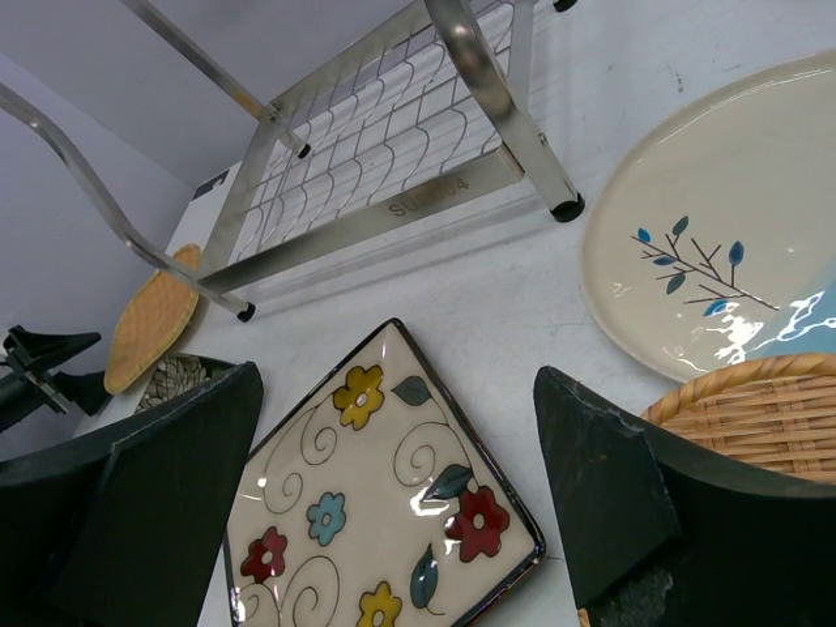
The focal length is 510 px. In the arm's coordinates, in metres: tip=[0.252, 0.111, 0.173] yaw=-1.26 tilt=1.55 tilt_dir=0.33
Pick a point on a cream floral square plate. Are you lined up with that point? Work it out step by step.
Cream floral square plate: at (375, 516)
Where the gripper would land, going straight down: (594, 509)
Offset right in the image ≈ -0.140 m
Offset up in the image ≈ 0.022 m
Image right, in the arm's axes = (cos(yaw), sin(yaw)) = (cos(-1.26), sin(-1.26)) = (0.306, -0.952)
Image up, in the arm's axes = (-sin(yaw), cos(yaw)) = (0.952, 0.306)
Move = offset right * image right + offset up * image up = -0.140 * (0.306, -0.952) + 0.022 * (0.952, 0.306) = (-0.022, 0.140) m
Target = tip + move = (0.252, 0.111) + (-0.022, 0.140) = (0.230, 0.251) m
Length of the move = sqrt((-0.022)^2 + 0.140^2) = 0.142 m
Lined up (within 0.02 m)? 0.142 >= 0.02, so no
